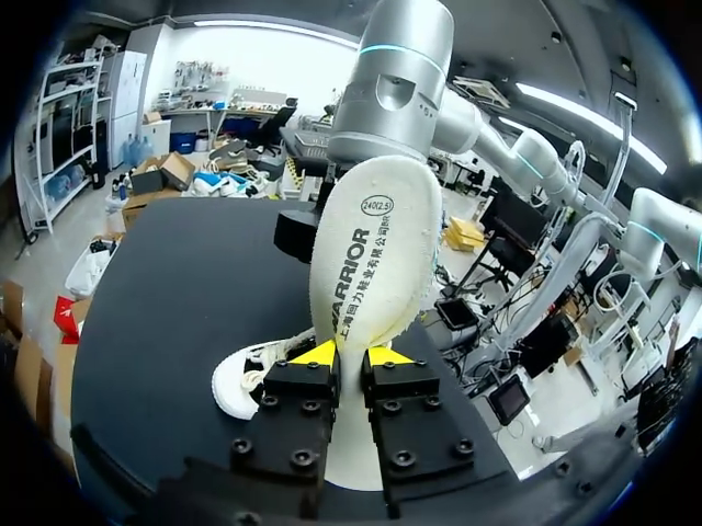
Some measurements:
Estimate, in the real 3D scene, the distance from pixel (270,94) to pixel (160,279). In m, please.
Answer:
4.64 metres
Estimate, in the real 3D scene, the distance from pixel (453,256) to pixel (446,366). In m, please.
Answer:
2.36 metres
Estimate, in the real 3D scene, the distance from pixel (269,184) to pixel (480,101). In m, please.
Answer:
5.78 metres
How far into the scene is pixel (269,184), counting from the camera (m)?
Answer:
1.33 metres
What's the camera's distance to pixel (160,279) (m)?
Answer:
0.33 metres
